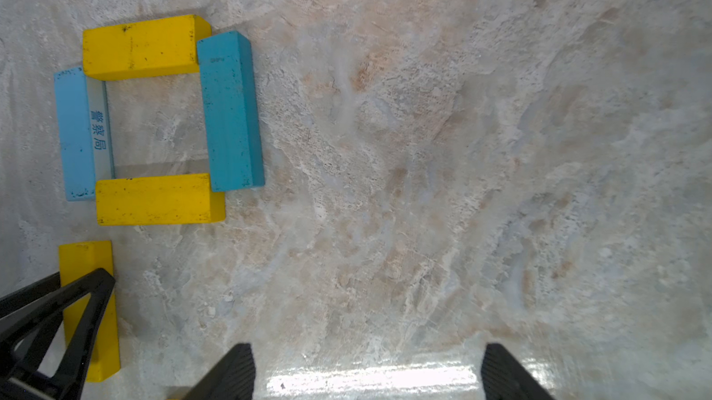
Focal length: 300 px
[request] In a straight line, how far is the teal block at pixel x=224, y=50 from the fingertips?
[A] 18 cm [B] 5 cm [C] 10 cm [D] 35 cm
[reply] A
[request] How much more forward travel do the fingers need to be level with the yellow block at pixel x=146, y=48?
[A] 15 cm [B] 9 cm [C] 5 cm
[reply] A
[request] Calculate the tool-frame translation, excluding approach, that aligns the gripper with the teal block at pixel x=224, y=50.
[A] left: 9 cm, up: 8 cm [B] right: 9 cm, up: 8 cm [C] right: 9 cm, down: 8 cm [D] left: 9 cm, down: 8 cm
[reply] A
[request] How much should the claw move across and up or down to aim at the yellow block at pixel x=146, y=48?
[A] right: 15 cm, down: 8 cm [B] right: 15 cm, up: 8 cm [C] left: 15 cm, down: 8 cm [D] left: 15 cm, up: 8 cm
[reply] D
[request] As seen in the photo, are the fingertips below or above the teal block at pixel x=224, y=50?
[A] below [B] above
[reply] A
